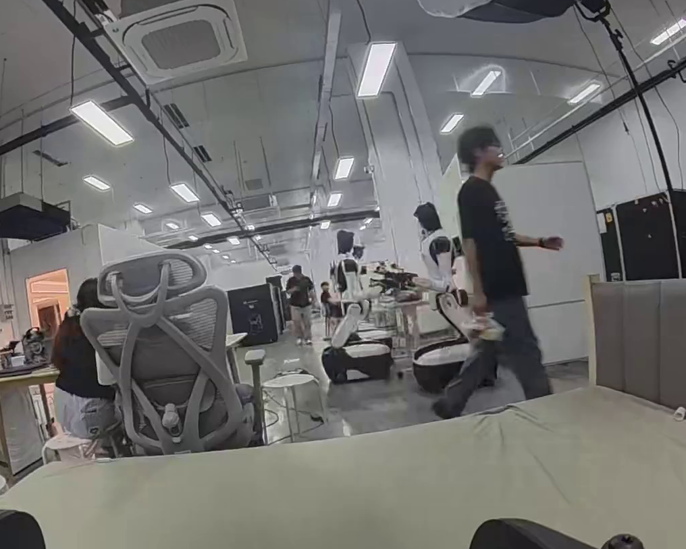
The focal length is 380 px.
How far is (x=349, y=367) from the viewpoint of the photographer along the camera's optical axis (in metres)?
3.740

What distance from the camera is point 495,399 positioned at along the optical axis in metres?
2.598

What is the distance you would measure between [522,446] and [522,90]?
8130mm

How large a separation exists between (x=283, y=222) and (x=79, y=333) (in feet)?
22.527

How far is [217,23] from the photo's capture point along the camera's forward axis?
2644 mm

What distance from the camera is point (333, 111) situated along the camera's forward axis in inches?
272.28

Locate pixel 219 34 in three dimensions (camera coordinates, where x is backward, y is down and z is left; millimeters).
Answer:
(-2783, -2084, 913)

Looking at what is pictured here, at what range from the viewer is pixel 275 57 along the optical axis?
5595mm

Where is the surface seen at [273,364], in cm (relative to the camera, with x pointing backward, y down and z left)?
(-524.6, 127.3, 96.1)

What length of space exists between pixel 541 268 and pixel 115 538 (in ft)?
11.176

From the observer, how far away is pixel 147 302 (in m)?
1.054

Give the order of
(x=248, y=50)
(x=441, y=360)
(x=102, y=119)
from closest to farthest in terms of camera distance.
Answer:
(x=441, y=360)
(x=102, y=119)
(x=248, y=50)

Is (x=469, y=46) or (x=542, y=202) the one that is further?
(x=469, y=46)

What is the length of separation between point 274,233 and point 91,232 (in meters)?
3.667

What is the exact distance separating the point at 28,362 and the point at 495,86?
8.415 metres

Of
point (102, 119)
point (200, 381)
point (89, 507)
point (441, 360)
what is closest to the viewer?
point (89, 507)

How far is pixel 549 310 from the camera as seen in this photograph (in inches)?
121.89

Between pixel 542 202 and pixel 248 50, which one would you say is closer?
pixel 542 202

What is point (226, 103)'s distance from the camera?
6484 mm

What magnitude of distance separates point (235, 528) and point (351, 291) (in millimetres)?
3265

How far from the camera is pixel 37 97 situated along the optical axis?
4073 millimetres

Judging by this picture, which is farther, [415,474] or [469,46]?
[469,46]

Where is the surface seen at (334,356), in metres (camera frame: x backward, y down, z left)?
(-3.776, 0.815, 0.073)
